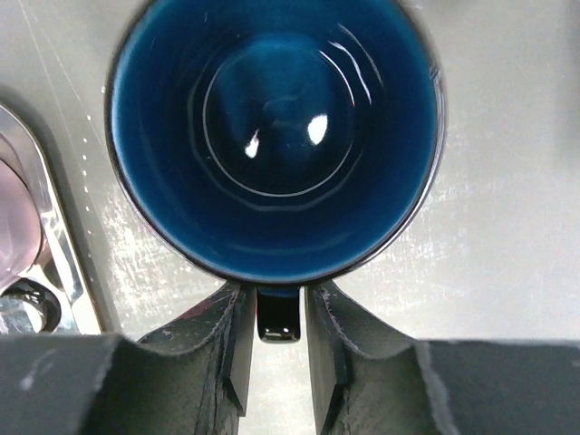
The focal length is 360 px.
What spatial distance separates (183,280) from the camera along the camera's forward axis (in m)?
0.21

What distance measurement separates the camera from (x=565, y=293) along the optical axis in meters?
0.21

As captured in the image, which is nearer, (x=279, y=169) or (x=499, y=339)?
(x=279, y=169)

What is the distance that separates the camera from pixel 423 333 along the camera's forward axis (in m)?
0.22

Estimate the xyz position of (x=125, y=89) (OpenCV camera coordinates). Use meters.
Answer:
(-0.045, -0.036, 0.096)

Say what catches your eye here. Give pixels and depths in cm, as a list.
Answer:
- dark blue mug (272, 136): 15.4 cm

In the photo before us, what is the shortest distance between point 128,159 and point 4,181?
123 millimetres

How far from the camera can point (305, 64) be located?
0.14 meters

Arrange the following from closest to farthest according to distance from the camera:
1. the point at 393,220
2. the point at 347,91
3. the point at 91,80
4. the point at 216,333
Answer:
the point at 216,333 < the point at 393,220 < the point at 347,91 < the point at 91,80

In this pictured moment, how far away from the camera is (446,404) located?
3.1cm

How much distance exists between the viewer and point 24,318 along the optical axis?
0.21 meters

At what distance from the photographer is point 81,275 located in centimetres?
19.8

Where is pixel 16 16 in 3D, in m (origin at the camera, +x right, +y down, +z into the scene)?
(-0.122, -0.091, 0.157)

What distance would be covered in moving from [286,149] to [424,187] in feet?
0.23

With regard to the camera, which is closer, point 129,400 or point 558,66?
point 129,400

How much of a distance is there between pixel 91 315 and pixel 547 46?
279mm

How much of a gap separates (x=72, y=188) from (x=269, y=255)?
5.20 inches

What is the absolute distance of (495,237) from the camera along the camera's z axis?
0.657 feet
